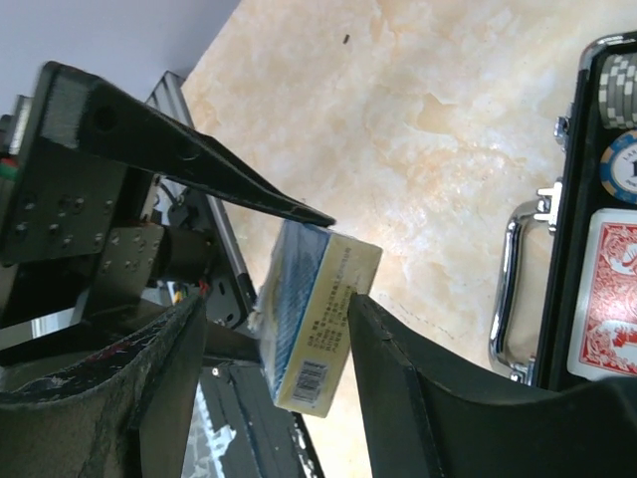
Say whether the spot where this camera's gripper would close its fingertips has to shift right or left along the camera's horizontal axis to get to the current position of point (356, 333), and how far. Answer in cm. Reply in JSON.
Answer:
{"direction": "right", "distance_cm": 2.5}

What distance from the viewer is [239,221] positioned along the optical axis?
0.483 metres

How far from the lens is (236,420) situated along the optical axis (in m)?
0.434

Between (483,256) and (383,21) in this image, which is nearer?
(483,256)

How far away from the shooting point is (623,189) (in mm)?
247

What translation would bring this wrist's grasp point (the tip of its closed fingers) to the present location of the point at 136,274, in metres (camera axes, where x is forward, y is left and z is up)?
(0.052, 0.073, 0.005)

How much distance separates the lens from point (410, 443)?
0.267ft

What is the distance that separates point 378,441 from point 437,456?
4.3cm

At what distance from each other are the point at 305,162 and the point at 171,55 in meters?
0.335

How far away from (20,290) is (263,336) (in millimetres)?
99

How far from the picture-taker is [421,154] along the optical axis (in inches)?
13.89

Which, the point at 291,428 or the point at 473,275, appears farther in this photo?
the point at 291,428

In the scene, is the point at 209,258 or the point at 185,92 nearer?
the point at 209,258

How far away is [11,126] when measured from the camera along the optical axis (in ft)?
0.397

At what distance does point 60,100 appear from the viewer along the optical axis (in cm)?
11.3

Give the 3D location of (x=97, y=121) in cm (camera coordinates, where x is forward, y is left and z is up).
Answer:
(11.8, 6.3, 3.3)

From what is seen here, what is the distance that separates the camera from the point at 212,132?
0.541 metres

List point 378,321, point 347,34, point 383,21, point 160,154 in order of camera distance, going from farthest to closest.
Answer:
point 347,34
point 383,21
point 160,154
point 378,321

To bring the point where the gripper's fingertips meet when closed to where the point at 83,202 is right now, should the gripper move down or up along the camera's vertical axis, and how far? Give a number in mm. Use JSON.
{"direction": "up", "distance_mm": 34}

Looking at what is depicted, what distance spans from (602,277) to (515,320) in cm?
6.7

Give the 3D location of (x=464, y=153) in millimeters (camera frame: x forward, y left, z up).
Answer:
(330, -109, 64)

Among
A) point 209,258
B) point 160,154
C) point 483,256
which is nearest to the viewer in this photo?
point 160,154

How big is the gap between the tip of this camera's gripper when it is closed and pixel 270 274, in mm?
67

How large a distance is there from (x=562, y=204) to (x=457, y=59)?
0.156m

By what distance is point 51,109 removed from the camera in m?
0.114

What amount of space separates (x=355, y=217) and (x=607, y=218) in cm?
18.9

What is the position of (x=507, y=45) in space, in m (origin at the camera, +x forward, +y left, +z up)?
(0.321, -0.137, 0.141)
